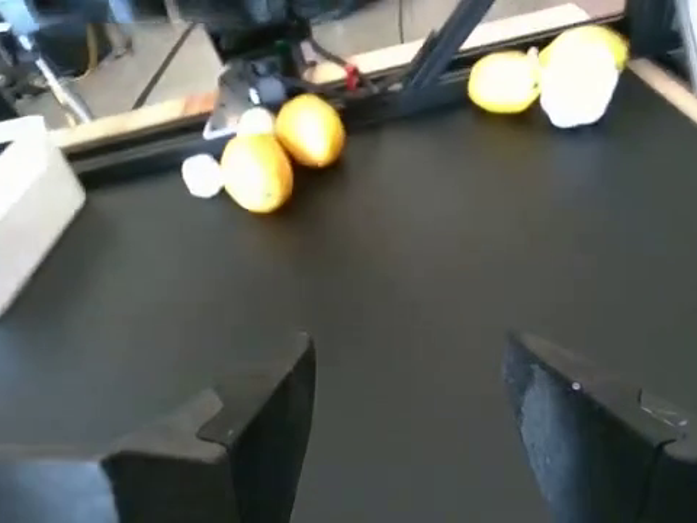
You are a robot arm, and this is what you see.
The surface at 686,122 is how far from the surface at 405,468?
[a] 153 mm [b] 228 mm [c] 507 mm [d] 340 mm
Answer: [d] 340 mm
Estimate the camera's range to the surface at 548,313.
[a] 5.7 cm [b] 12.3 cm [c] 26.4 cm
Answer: [c] 26.4 cm
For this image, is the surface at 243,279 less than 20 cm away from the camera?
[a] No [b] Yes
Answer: [a] No
